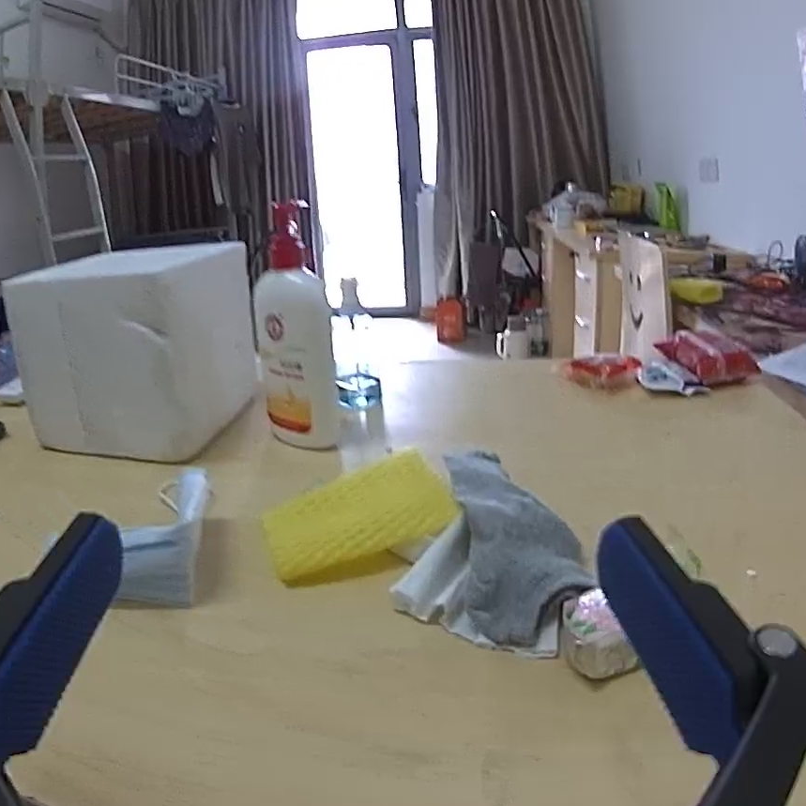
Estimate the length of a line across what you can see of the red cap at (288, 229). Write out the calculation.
Physical size: about 5.3 cm
Opposite edges: (287, 269), (289, 201)
Size in pixels = sqrt((289 - 287)^2 + (269 - 201)^2) = 68 px
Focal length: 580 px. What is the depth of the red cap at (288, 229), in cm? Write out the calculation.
Depth = focal length * physical size / size in pixels = 580 * 5.3 / 68 = 45.2 cm
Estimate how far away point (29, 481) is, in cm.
42.6
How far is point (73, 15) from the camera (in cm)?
309.1
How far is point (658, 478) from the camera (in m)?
0.378
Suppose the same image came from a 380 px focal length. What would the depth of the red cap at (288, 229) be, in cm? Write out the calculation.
Depth = focal length * physical size / size in pixels = 380 * 5.3 / 68 = 29.6 cm
